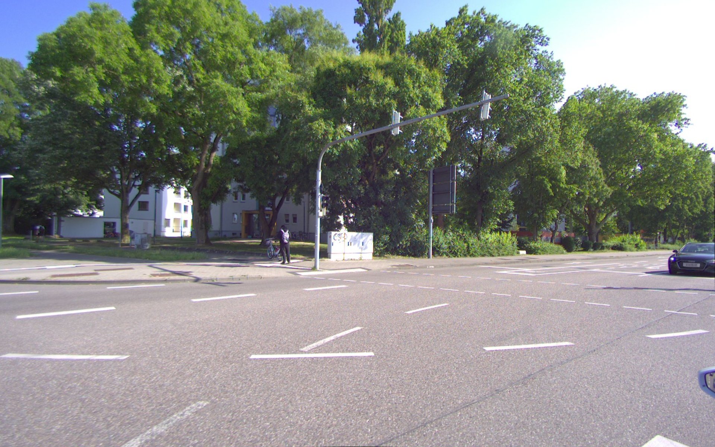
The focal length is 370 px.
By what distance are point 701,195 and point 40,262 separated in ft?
280

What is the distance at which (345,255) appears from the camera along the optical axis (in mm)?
19790

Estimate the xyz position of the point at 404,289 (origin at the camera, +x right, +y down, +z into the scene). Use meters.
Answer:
(1.16, 1.59, 9.60)

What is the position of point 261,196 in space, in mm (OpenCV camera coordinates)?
(-6559, -1884, 24437)

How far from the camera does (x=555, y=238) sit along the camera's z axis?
42.6 metres

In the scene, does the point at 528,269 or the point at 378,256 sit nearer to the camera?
the point at 528,269

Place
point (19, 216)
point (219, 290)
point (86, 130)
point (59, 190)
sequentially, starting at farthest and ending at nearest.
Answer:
point (19, 216)
point (59, 190)
point (86, 130)
point (219, 290)

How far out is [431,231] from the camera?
2414 centimetres

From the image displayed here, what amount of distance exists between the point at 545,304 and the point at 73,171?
44.0 meters

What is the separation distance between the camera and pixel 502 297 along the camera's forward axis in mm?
8386

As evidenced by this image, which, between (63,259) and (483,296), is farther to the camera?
(63,259)

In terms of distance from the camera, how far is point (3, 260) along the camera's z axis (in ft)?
52.8

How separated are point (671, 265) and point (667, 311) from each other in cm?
1209

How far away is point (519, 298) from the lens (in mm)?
8314

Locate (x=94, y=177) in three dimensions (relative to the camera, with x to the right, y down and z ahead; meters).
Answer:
(-24.81, -4.36, 34.22)

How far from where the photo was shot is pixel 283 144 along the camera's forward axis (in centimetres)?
1875

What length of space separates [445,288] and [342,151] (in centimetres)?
990

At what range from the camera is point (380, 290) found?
369 inches

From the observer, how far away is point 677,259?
1582 cm

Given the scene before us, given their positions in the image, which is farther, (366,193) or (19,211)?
(19,211)

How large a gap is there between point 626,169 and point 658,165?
8.90 metres

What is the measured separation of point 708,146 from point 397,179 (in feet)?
139

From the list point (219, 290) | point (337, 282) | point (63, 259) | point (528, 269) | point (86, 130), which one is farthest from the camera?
point (86, 130)
